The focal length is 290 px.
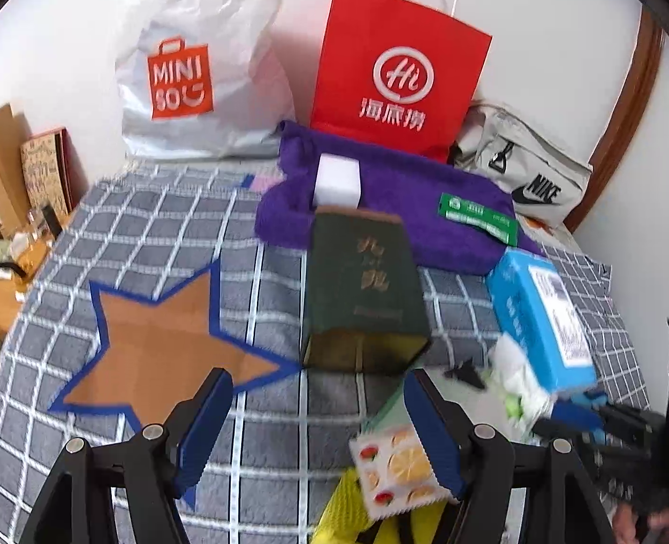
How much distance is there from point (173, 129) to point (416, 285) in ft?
1.09

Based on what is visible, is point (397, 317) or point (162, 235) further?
point (162, 235)

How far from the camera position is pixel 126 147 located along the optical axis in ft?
1.08

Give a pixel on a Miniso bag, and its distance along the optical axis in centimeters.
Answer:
(190, 72), 23.7 centimeters

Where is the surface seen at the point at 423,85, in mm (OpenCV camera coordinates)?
(128, -266, 340)

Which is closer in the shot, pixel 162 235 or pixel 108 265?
pixel 108 265

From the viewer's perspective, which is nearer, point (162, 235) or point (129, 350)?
point (129, 350)

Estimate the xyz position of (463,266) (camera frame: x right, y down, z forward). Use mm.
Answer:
(140, -8, 296)

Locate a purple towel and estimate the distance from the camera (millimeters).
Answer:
(390, 205), 365 millimeters

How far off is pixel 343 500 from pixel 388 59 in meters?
0.46

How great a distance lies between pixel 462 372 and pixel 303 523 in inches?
6.17

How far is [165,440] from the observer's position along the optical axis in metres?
0.06

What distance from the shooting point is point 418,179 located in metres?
0.43

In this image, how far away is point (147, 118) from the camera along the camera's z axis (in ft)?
0.91

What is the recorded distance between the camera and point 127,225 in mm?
253

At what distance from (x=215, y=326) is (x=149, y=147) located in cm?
30.4

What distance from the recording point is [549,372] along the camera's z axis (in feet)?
0.62

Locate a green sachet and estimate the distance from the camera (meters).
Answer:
(478, 217), 0.380 meters

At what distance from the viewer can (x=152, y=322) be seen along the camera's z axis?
0.640 ft

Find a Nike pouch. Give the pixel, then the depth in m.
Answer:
[528,167], 0.409 m

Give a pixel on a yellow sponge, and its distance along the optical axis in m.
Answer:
[352, 524], 0.118 m

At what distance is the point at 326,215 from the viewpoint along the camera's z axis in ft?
0.75

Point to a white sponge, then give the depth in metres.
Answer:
(338, 183), 0.310 metres
